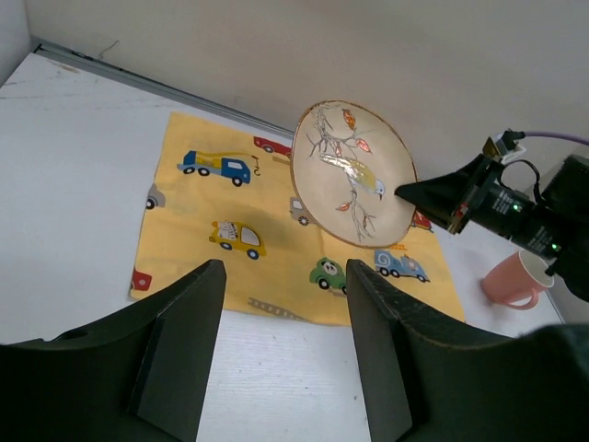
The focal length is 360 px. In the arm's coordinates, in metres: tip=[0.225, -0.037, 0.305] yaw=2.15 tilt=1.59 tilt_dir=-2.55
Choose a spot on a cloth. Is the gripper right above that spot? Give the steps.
Cloth: pixel (224, 203)
Going straight down, the gripper lands at: (167, 419)
Gap right in the picture: about 0.018 m
Gap up in the picture: about 0.305 m
Picture right, in the arm's axes = (cos(yaw), sin(yaw)) = (cos(2.15), sin(2.15)) = (-0.547, 0.837)
Picture up, in the arm's axes = (-sin(yaw), cos(yaw)) = (-0.837, -0.547)
Move = gap right * picture right + gap up * picture up = 0.018 * (-0.547, 0.837) + 0.305 * (-0.837, -0.547) = (-0.265, -0.152) m
New position = tip + move = (0.225, -0.037) + (-0.265, -0.152) = (-0.040, -0.189) m
Length of the move = sqrt((-0.265)^2 + (-0.152)^2) = 0.305 m
Lined up (within 0.02 m)? 0.305 >= 0.02, so no
